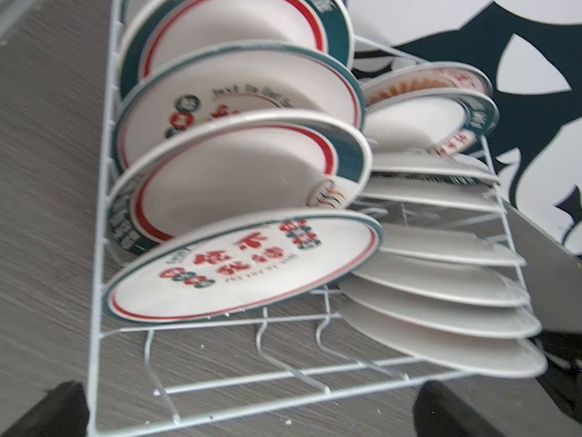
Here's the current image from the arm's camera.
The additional distance from the camera to the surface at [396, 7], beyond the surface at [52, 230], is 21.0 cm.
The estimated depth of the surface at [308, 154] from the camera is 23.1 cm.
The distance from the camera to the surface at [35, 242] is 26.8 cm.
The range from the camera to the surface at [273, 3] is 23.2 cm.
The surface at [485, 244] sits 31.7 cm from the camera.
The real-world distance between the surface at [485, 244] and the surface at [396, 7] is approximately 33.6 cm.
